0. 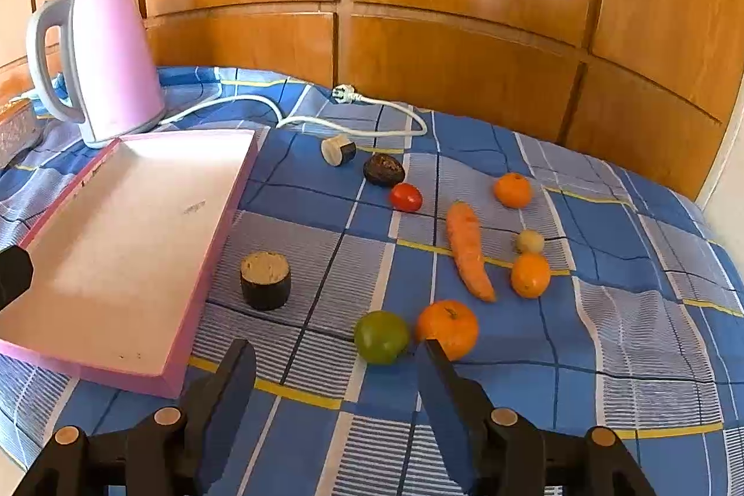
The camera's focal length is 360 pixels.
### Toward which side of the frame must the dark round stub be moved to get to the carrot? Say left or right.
Right.

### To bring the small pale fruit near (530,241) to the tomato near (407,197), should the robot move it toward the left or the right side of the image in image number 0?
Left.

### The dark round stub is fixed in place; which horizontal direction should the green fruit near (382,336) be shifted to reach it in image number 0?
Left.

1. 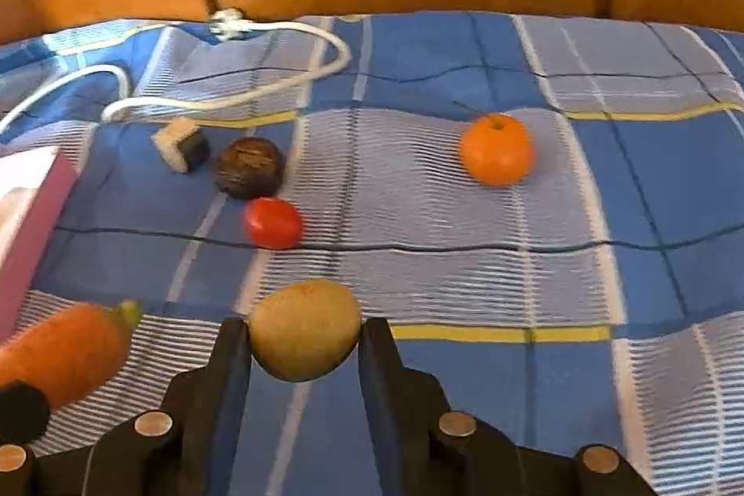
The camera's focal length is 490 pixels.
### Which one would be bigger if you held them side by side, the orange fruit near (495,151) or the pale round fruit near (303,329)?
The orange fruit.

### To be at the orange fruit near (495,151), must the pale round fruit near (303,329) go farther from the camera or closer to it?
Farther.

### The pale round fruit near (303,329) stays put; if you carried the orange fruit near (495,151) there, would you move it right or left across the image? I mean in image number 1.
Left.

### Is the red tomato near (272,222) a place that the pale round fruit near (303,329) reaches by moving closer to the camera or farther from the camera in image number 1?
Farther.

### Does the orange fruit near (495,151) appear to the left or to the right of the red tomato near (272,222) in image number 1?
Right.

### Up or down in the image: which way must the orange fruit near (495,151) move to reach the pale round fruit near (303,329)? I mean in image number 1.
Down.

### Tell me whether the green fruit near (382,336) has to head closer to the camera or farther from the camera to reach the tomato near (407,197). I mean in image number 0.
Farther.

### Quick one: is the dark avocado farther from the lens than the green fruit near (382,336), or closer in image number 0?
Farther.

